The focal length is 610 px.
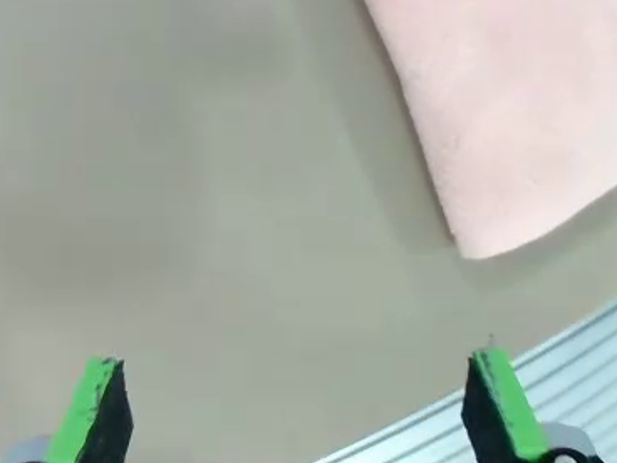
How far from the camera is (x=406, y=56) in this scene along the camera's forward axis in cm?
37.3

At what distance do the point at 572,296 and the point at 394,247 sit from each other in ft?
0.540

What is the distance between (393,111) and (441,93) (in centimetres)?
5.9

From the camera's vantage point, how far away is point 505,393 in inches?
4.71

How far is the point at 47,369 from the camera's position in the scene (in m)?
0.400

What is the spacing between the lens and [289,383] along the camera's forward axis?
17.04 inches

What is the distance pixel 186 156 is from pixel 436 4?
19.4cm

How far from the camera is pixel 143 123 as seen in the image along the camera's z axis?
1.302ft

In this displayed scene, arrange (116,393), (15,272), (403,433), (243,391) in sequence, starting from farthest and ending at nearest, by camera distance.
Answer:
(403,433), (243,391), (15,272), (116,393)

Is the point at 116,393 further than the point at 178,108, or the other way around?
the point at 178,108

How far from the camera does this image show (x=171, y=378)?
0.417 m

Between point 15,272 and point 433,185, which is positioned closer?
point 15,272

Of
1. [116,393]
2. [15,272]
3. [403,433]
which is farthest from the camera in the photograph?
[403,433]

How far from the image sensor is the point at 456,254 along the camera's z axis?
0.447m

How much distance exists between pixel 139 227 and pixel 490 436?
0.326 metres

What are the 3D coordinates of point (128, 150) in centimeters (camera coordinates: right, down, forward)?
(-12.2, -5.4, 39.7)

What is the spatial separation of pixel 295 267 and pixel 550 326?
218mm

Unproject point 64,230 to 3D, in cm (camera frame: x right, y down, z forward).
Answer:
(-16.7, 0.1, 39.4)

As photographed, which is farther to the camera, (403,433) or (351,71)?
(403,433)

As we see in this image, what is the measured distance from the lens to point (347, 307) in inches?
17.13

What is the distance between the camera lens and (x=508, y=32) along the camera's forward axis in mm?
374

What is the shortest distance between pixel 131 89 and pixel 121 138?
0.034m

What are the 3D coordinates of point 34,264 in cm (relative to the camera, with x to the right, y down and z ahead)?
(-18.9, 2.4, 39.2)
